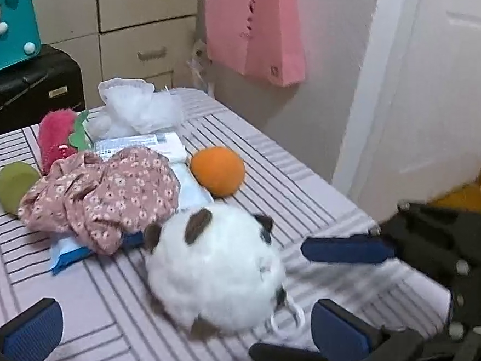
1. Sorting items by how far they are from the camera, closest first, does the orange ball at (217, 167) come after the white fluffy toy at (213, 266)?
yes
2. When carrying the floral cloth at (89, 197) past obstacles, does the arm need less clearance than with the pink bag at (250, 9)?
yes
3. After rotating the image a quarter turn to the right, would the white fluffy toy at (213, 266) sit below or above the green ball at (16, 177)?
below
